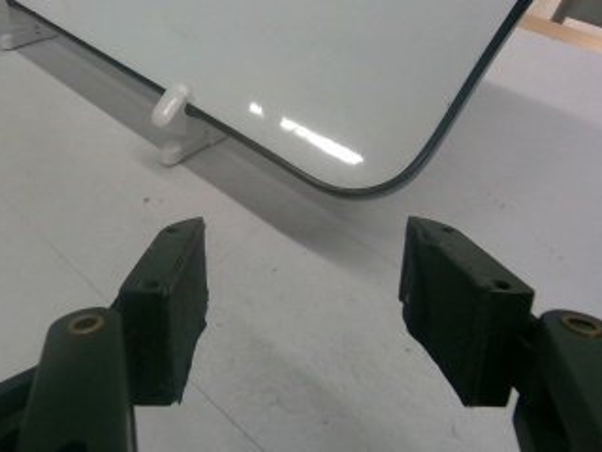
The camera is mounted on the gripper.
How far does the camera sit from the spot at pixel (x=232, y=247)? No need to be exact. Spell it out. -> eighteen centimetres
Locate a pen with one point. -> not in the image
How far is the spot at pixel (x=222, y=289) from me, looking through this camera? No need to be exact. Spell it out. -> sixteen centimetres
